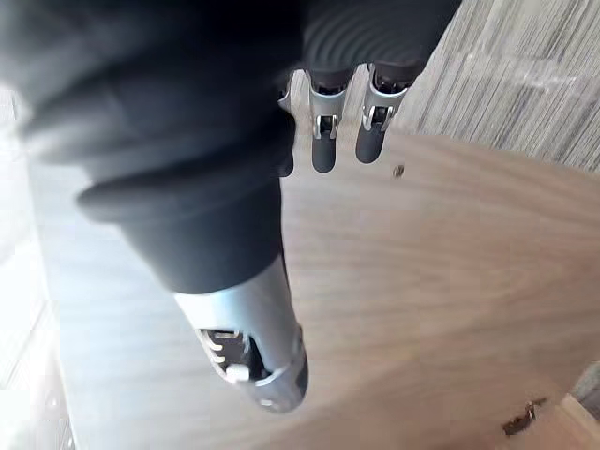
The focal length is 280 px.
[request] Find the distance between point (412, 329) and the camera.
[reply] About 31.9 centimeters.
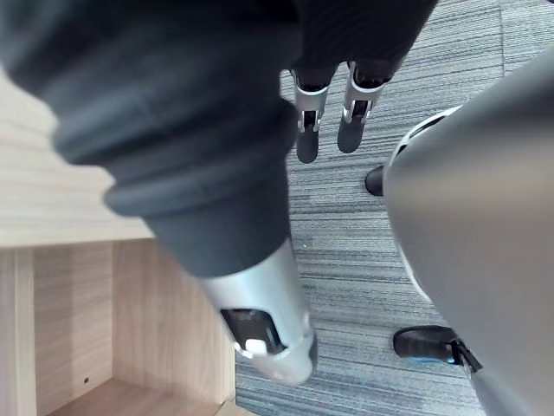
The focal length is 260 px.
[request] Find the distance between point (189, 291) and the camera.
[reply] About 65.5 centimeters.
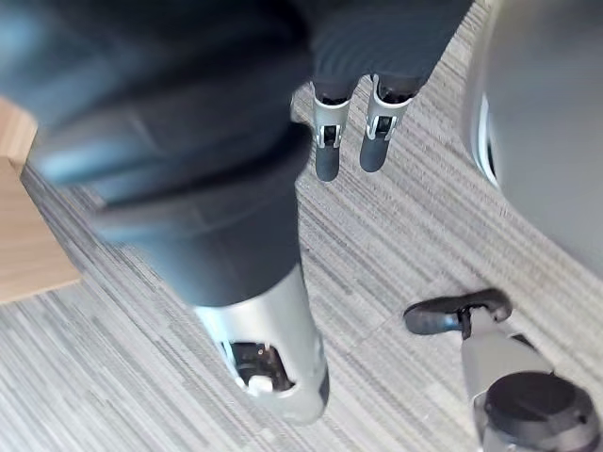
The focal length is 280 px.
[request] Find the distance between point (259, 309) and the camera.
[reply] About 6.0 centimeters.
